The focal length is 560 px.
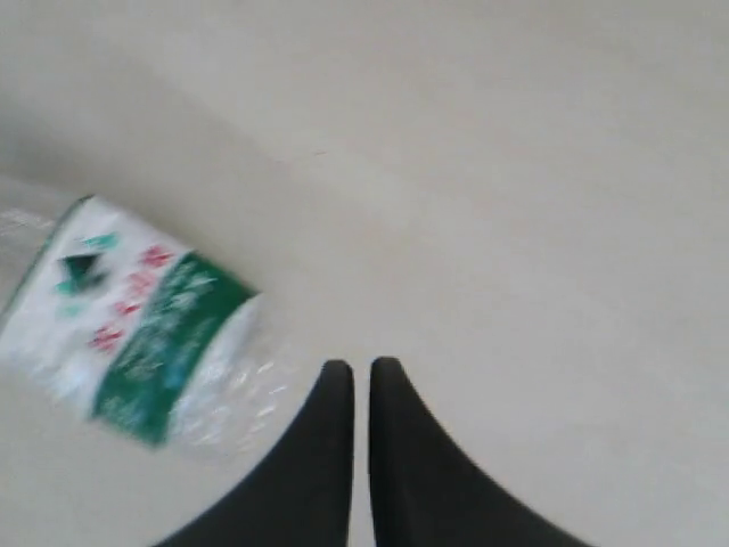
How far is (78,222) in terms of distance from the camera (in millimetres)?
254

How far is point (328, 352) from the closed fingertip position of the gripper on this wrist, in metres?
0.17

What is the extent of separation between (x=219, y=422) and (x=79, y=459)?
7.9 cm

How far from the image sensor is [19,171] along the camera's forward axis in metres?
0.31

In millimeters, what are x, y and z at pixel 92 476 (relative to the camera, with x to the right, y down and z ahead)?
(-142, 120, 298)

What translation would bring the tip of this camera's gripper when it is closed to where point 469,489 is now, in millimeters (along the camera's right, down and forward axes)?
(14, -2, -49)

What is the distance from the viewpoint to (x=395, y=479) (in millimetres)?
73

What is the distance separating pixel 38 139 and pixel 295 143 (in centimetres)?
14.4

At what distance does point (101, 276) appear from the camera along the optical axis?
9.79 inches

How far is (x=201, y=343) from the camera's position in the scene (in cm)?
25.7

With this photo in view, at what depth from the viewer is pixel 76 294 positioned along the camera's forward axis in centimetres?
24.8

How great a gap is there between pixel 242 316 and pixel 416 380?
0.09 meters

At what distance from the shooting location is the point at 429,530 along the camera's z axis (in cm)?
6.1

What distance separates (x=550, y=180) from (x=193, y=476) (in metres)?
0.24

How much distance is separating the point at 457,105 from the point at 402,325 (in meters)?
0.12

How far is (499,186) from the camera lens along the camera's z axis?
0.28 meters

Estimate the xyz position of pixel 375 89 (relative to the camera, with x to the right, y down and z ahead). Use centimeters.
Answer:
(0.7, -8.3, 29.1)

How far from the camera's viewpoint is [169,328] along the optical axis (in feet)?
0.83

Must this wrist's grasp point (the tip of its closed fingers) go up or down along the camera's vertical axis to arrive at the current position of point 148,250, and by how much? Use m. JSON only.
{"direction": "up", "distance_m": 0.032}

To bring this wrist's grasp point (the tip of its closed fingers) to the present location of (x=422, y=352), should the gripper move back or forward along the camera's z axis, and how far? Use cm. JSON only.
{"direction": "forward", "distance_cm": 16.4}

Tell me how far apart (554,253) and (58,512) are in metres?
0.29

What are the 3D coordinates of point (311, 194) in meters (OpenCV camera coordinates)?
(-0.027, -0.029, 0.293)
